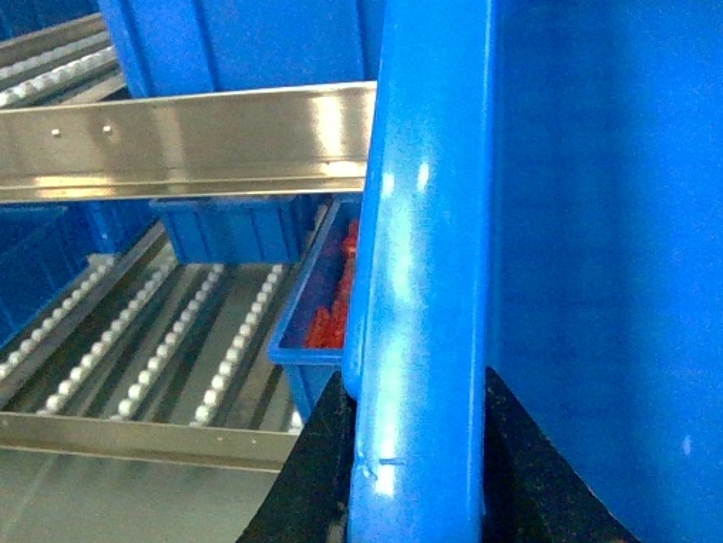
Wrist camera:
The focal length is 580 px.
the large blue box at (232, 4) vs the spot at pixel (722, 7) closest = The spot at pixel (722, 7).
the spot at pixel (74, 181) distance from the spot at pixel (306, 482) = 57 cm.
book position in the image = Not visible.
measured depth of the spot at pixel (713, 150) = 24 cm.
